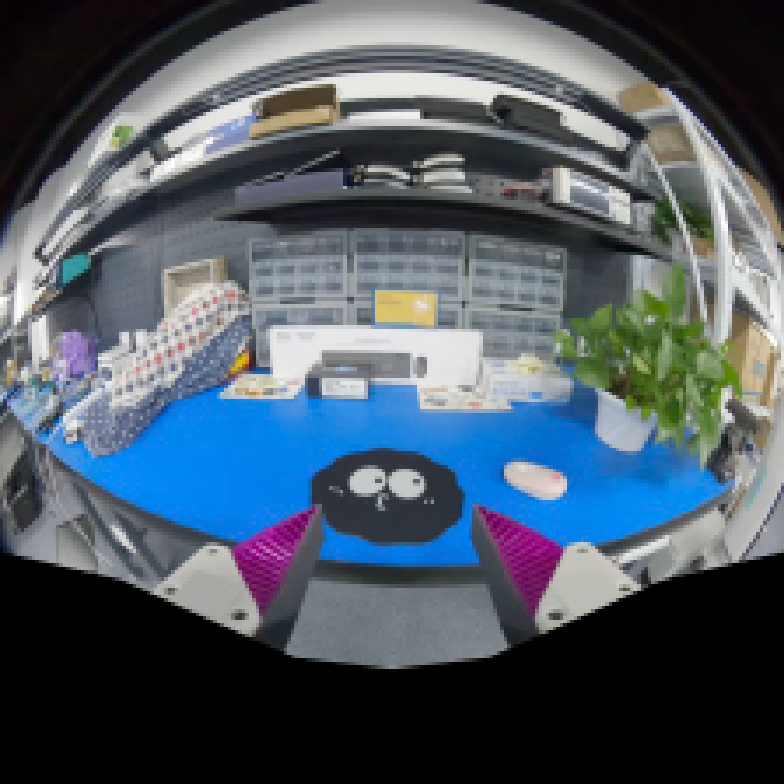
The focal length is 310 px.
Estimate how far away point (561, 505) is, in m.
0.372
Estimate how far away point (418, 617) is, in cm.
89.3
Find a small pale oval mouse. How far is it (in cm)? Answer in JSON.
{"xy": [533, 481], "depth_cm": 39.2}
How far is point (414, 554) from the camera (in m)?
0.312
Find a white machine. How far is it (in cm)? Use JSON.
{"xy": [390, 355], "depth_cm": 74.3}
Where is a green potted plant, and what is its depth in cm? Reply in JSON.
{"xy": [645, 369], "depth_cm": 36.3}
